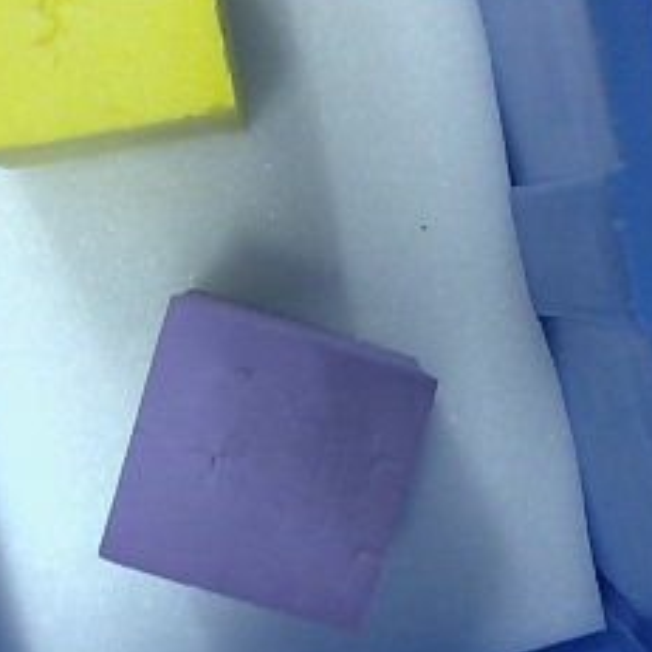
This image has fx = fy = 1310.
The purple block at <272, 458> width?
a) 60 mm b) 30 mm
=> a) 60 mm
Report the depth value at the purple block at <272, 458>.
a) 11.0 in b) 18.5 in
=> a) 11.0 in
